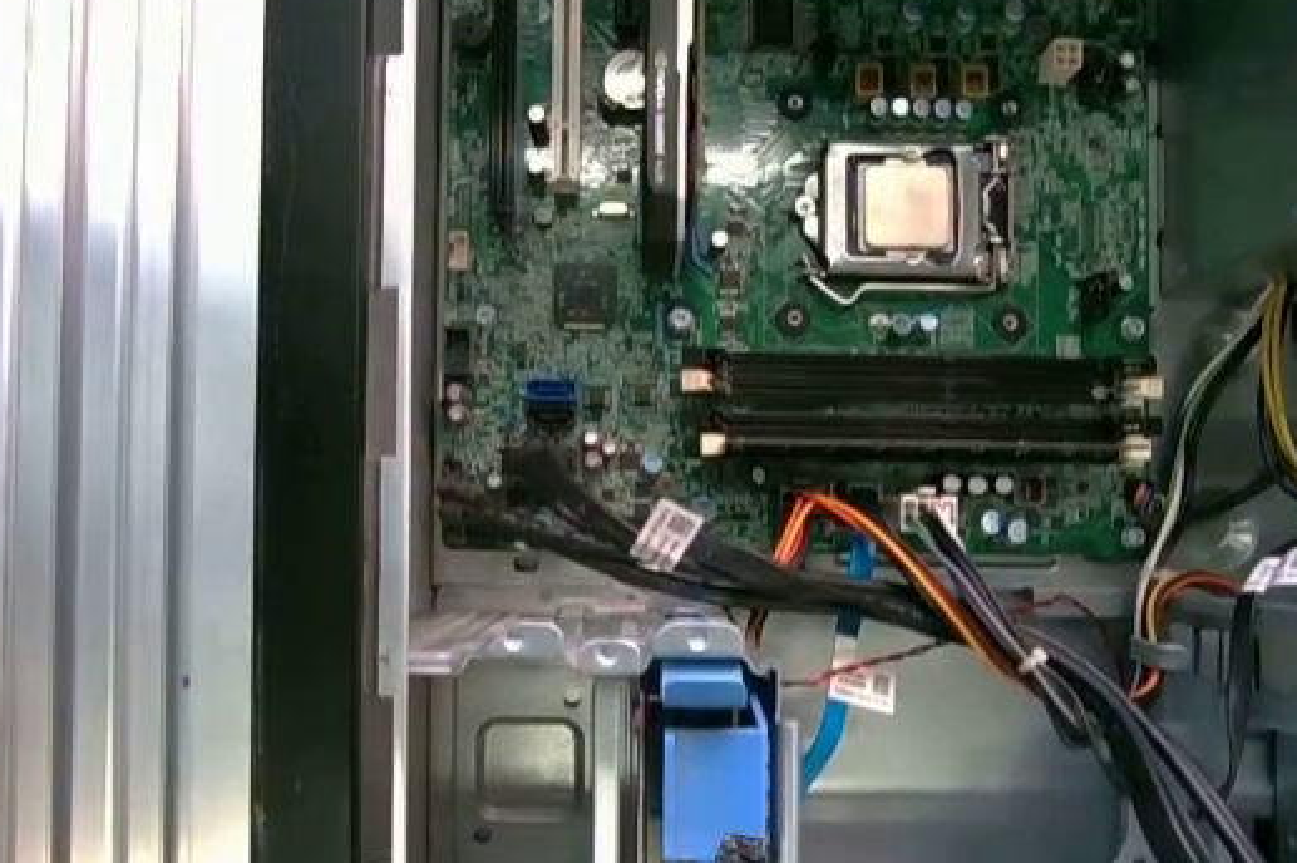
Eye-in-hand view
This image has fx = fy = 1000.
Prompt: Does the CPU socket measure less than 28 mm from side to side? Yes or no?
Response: no

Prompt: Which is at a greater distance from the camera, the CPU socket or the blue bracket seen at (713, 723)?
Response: CPU socket

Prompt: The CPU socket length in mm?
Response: 72

